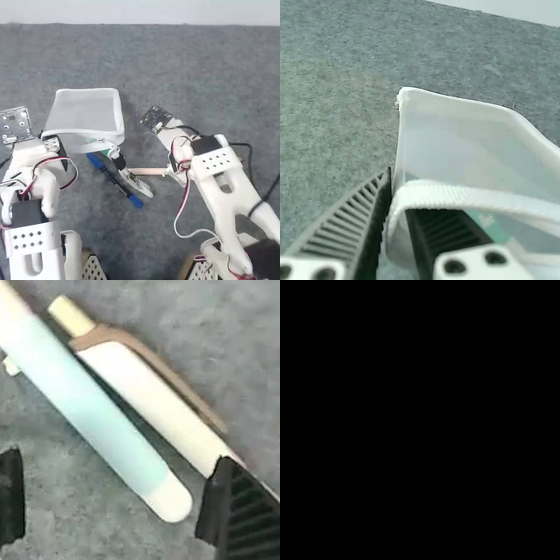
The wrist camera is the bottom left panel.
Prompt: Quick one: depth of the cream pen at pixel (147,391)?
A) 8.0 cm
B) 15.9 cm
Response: B)

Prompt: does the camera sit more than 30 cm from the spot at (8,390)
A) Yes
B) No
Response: B)

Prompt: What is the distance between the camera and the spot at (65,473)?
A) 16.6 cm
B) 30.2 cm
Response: A)

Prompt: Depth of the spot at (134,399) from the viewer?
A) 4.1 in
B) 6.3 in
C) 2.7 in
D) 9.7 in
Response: B)

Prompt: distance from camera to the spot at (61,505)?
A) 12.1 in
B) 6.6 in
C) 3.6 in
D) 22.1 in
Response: B)

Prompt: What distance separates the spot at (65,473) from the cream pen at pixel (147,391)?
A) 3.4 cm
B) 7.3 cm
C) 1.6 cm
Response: A)

